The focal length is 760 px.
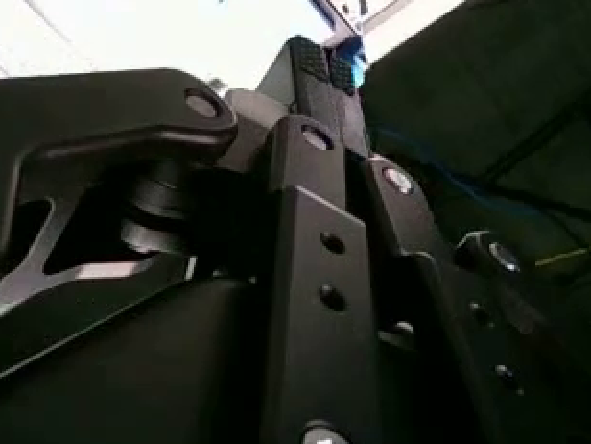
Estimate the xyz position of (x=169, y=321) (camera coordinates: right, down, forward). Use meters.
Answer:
(-0.014, 0.011, 0.082)

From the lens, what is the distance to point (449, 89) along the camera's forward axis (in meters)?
1.305

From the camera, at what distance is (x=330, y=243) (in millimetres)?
98

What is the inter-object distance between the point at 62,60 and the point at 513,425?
0.351 metres

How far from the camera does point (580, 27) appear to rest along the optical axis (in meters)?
1.229

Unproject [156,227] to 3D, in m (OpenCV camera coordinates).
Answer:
(-0.021, 0.001, 0.111)

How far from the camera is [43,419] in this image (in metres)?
0.065

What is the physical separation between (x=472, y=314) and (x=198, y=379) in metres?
0.038

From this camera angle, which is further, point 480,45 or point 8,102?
point 480,45

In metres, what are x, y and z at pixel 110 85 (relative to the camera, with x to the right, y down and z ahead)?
(-0.026, -0.019, 0.105)

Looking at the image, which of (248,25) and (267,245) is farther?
(248,25)

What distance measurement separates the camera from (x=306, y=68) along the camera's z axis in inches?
6.07

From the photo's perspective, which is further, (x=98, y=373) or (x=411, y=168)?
(x=411, y=168)

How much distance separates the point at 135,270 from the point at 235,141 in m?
0.027

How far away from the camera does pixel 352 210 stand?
0.126 m

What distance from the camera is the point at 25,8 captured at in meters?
0.367

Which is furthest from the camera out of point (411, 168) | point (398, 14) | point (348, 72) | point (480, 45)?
point (411, 168)

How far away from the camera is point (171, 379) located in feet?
0.248

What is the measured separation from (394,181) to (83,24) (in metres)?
0.288

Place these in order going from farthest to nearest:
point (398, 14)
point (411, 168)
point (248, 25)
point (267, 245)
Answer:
point (411, 168) → point (398, 14) → point (248, 25) → point (267, 245)

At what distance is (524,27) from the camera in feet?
4.040

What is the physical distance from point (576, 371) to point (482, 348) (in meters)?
0.023
